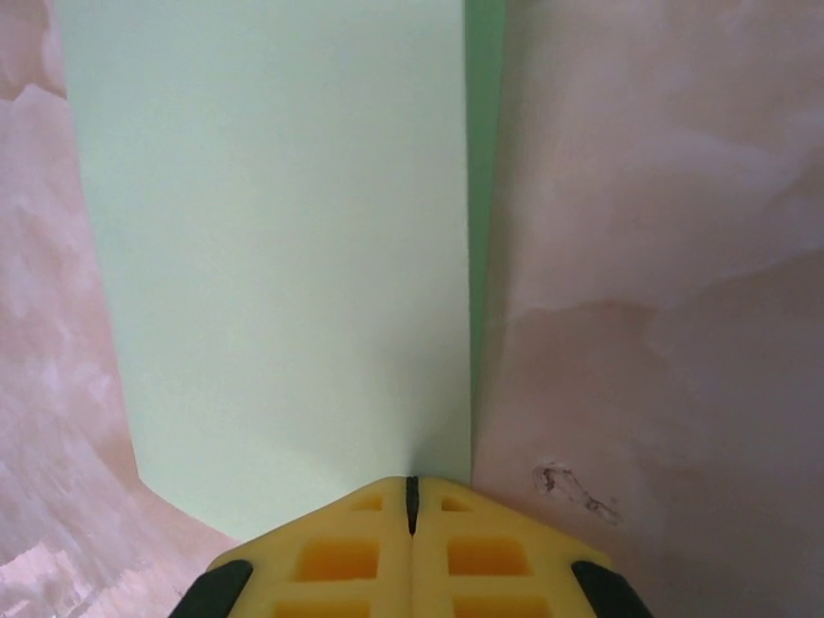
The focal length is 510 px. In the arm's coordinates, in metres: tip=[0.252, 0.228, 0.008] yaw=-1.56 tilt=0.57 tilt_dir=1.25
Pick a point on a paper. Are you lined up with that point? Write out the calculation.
Paper: pixel (273, 160)
Spot straight below the gripper: (417, 503)
Error right in the image ≈ -0.028 m
Error up in the image ≈ 0.061 m
Image right, in the arm's axes = (cos(yaw), sin(yaw)) = (cos(-1.56), sin(-1.56)) = (0.011, -1.000)
Image up, in the arm's axes = (-sin(yaw), cos(yaw)) = (1.000, 0.011)
Move = error right · image right + error up · image up = -0.028 · (0.011, -1.000) + 0.061 · (1.000, 0.011) = (0.061, 0.029) m
New position = tip + move = (0.252, 0.228) + (0.061, 0.029) = (0.313, 0.257) m
Distance to move = √(0.061² + 0.029²) = 0.068 m
Lined up (within 0.02 m)? 0.068 ≥ 0.02, so no
